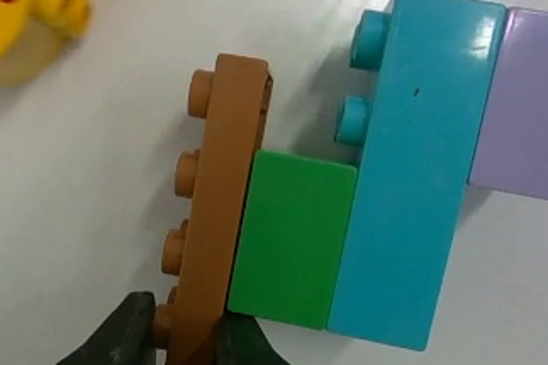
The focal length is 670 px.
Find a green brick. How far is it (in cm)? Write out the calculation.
Position in the image: (294, 240)
Edges: (276, 319), (307, 158)
Apparent size = √((307 − 276)² + (319 − 158)²) = 164 px
Real size ≈ 3.0 cm
Distance = focal length × real size / apparent size = 670 × 3.0 / 164 = 12.3 cm
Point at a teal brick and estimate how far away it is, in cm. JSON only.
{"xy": [418, 189], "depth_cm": 11.7}
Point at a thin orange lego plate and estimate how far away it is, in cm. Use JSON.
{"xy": [214, 214], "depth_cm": 12.3}
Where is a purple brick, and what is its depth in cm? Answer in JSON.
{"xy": [545, 104], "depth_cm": 11.2}
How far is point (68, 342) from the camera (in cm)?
16.9
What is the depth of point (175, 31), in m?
0.156
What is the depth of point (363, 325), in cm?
12.3
